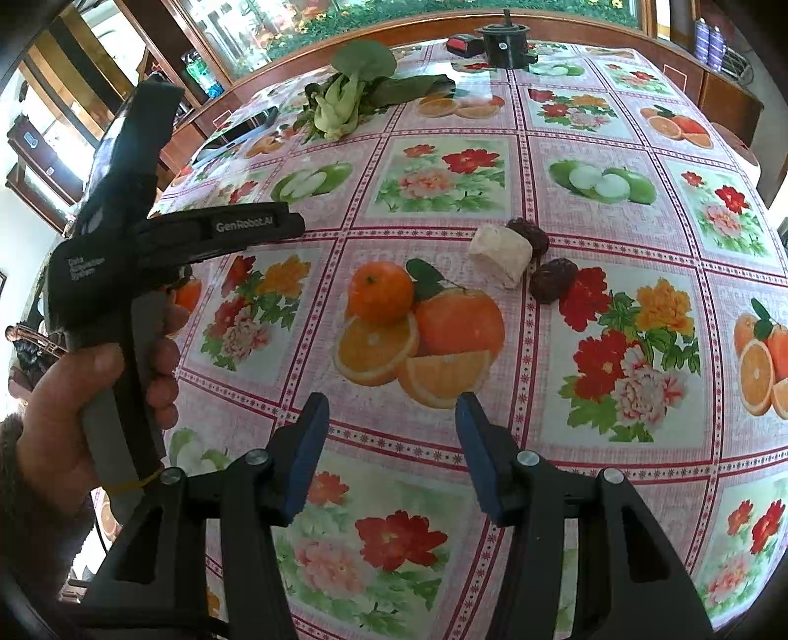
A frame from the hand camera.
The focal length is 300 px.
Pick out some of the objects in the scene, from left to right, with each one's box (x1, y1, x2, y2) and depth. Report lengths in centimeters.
1. orange tangerine: [332, 313, 418, 386], 15.9 cm
2. orange tangerine: [397, 351, 492, 409], 14.3 cm
3. orange tangerine: [415, 288, 505, 360], 15.2 cm
4. orange tangerine: [418, 97, 457, 118], 24.3 cm
5. orange tangerine: [455, 104, 500, 119], 22.3 cm
6. white food block: [468, 224, 533, 288], 13.0 cm

